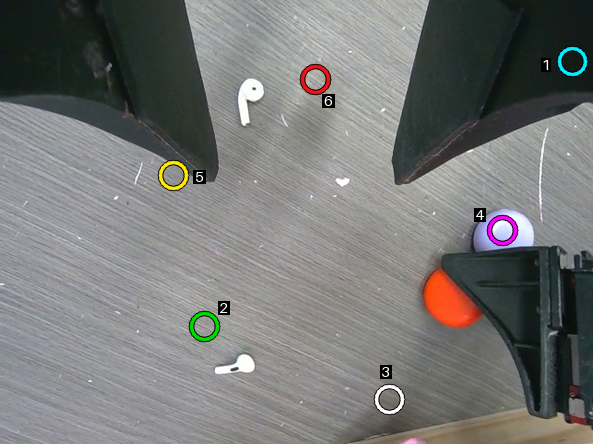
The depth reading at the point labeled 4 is 11.4 in.
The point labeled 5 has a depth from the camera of 10.6 in.
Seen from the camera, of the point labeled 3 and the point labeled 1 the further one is the point labeled 3.
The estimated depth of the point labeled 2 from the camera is 11.6 in.
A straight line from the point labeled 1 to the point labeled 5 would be 10.0 in long.
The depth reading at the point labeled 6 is 10.6 in.
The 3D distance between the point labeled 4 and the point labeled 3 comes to 7.1 in.
